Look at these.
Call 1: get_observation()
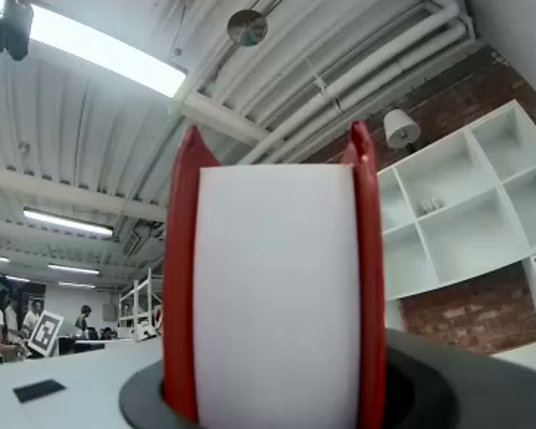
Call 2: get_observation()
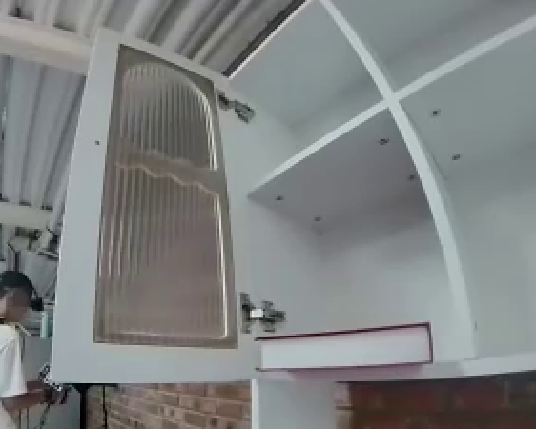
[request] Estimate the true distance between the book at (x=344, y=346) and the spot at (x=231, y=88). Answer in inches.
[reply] 24.0 inches
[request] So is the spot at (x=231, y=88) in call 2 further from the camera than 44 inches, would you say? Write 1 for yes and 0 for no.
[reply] 0
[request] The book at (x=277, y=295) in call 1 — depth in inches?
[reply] 2.7 inches
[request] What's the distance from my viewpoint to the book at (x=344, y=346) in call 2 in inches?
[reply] 10.5 inches
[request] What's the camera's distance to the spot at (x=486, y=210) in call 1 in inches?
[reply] 31.7 inches
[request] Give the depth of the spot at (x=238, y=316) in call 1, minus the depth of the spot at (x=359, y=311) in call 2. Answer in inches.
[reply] -19.9 inches
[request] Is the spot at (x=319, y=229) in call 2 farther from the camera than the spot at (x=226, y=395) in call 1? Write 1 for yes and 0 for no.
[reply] 1
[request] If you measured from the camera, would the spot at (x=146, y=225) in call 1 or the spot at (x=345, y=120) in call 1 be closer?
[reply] the spot at (x=345, y=120) in call 1
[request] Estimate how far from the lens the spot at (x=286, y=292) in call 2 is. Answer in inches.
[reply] 20.6 inches
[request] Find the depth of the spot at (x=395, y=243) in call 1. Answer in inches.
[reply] 45.4 inches
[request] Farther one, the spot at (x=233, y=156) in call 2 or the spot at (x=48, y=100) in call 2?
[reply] the spot at (x=48, y=100) in call 2
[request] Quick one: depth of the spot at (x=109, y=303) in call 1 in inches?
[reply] 178.3 inches
